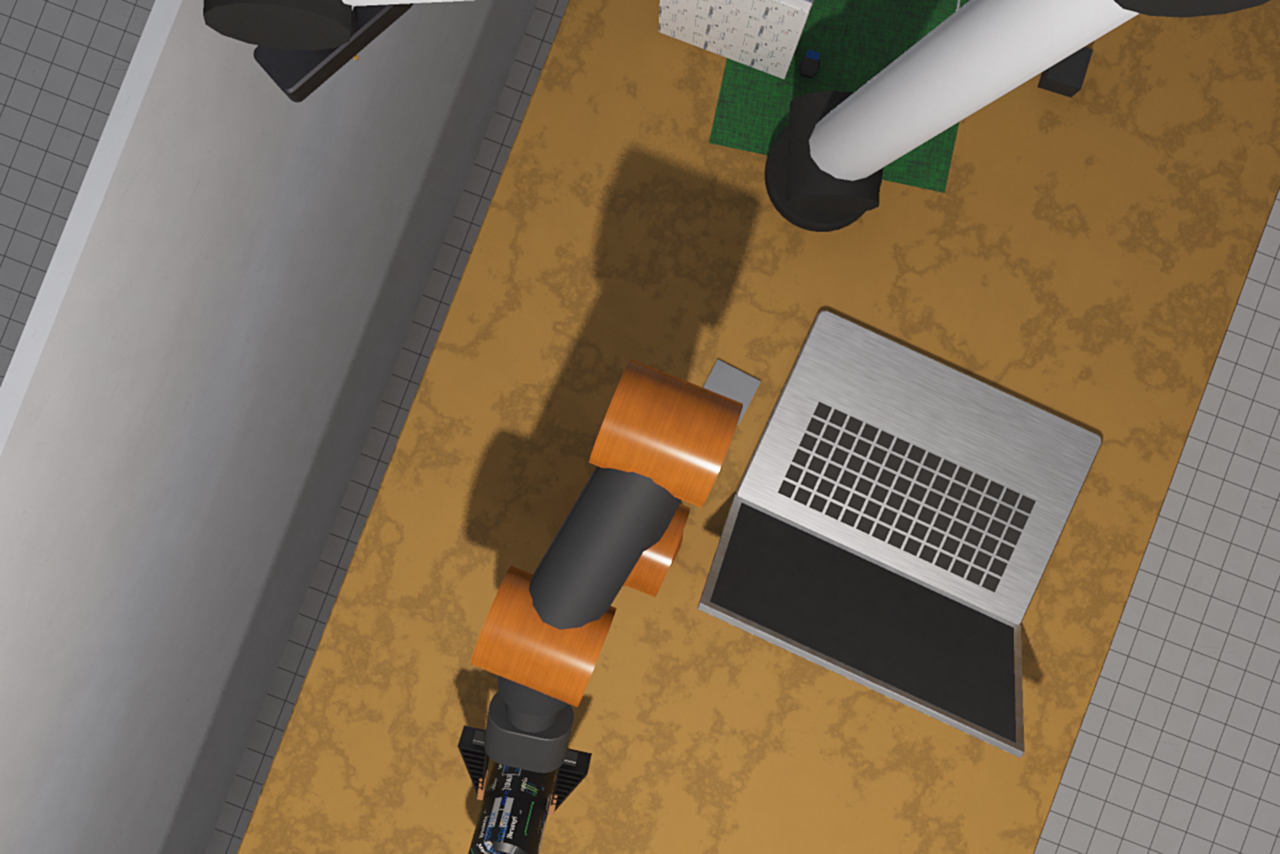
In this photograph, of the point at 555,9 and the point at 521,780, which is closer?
the point at 521,780

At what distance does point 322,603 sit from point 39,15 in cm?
118.1

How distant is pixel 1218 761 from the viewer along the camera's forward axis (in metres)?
2.43

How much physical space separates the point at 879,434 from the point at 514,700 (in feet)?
1.71

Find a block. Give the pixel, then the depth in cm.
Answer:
(1067, 73), 150.5 cm

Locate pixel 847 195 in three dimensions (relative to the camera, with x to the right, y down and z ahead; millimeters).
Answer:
(209, -234, 1381)

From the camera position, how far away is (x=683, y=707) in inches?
59.68

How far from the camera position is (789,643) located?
132.9 cm

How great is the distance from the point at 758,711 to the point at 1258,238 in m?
0.77

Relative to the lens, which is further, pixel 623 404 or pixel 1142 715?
pixel 1142 715

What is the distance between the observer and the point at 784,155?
150.1 centimetres

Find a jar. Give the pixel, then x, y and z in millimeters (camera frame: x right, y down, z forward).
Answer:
[513, 811], at (-127, 385, 1372)

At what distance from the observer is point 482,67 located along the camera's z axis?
7.364 ft

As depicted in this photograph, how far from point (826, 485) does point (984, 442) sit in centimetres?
18.1

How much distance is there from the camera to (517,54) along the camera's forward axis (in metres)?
2.48

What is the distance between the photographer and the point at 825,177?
138.3cm

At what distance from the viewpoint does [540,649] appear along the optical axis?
1196mm

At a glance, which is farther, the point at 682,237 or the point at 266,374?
the point at 266,374

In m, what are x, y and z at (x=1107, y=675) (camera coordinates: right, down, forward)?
(0.832, 0.442, 2.436)
